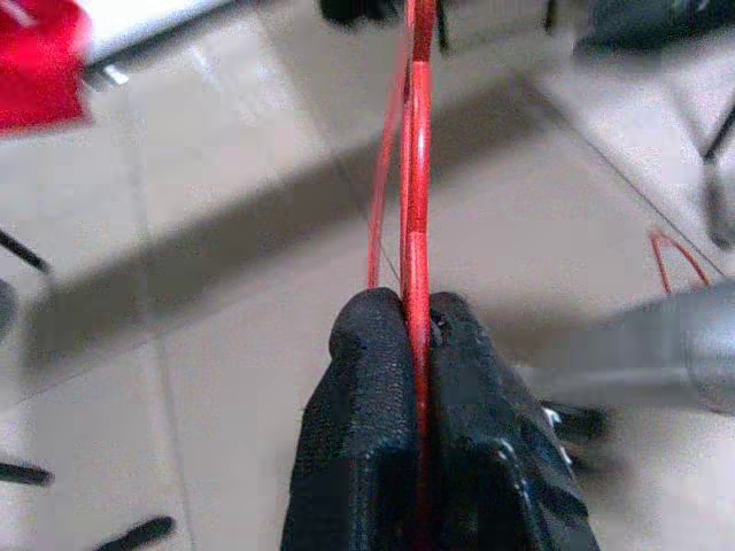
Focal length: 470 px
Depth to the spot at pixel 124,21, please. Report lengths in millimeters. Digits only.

391

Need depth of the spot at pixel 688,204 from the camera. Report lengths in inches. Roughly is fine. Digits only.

38

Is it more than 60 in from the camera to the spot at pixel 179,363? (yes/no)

No.

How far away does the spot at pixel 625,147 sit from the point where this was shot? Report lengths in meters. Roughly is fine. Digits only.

1.05

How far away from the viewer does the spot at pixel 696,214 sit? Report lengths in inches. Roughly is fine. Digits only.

38

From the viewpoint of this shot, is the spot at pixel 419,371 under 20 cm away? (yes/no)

Yes.

